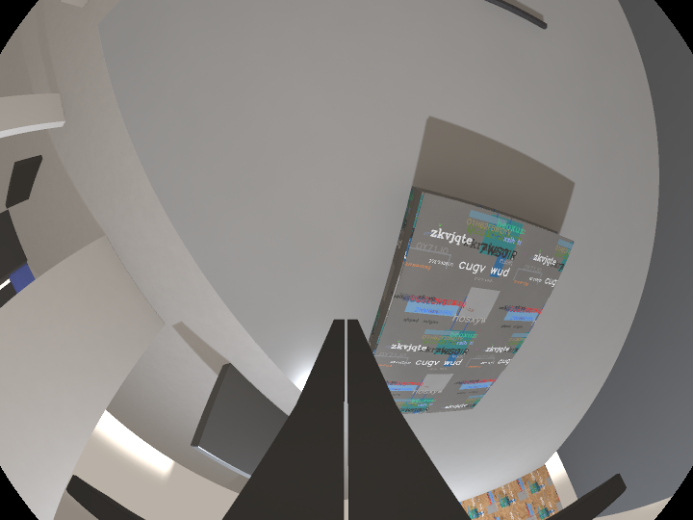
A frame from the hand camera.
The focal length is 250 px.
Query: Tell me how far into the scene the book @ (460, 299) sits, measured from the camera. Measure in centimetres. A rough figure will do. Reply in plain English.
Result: Depth: 17 centimeters.
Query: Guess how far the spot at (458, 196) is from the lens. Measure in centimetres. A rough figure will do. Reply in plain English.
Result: Approximately 16 centimeters.
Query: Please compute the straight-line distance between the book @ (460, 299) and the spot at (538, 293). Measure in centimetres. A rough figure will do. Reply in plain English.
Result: I get 8 centimeters.
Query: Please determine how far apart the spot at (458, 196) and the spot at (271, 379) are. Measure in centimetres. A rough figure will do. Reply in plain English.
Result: Roughly 151 centimeters.
